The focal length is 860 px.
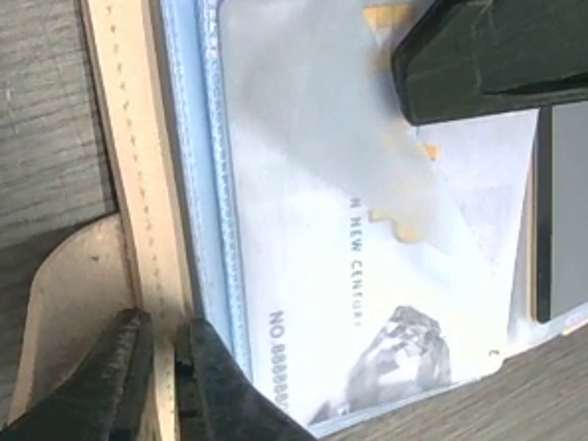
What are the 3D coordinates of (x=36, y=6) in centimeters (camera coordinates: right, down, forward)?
(-3.7, -3.1, 12.0)

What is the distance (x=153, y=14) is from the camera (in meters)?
0.131

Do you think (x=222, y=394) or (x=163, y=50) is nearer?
(x=222, y=394)

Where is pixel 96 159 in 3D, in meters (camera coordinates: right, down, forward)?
(-0.032, -0.010, 0.133)

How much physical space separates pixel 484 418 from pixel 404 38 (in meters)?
0.114

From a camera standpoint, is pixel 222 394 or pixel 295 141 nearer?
pixel 222 394

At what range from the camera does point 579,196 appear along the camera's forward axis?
0.637ft

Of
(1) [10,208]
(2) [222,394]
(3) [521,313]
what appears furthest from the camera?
(3) [521,313]

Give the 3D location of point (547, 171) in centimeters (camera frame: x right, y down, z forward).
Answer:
(5.1, -1.0, 18.4)

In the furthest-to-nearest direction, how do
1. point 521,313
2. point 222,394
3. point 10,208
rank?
1. point 521,313
2. point 10,208
3. point 222,394

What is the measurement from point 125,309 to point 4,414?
0.027 m

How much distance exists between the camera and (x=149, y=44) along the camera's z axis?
0.433ft

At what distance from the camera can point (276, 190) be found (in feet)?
0.483

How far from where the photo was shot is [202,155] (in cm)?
13.9

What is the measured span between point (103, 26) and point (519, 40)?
2.47 inches

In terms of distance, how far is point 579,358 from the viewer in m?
0.237

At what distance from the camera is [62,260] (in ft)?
0.440

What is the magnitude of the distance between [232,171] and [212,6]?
0.027m

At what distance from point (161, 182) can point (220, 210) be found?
1.1cm

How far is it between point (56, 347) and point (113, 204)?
0.084ft

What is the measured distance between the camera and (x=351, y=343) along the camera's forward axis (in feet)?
0.548

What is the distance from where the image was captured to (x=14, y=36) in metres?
0.120

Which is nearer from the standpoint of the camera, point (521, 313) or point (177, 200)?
point (177, 200)
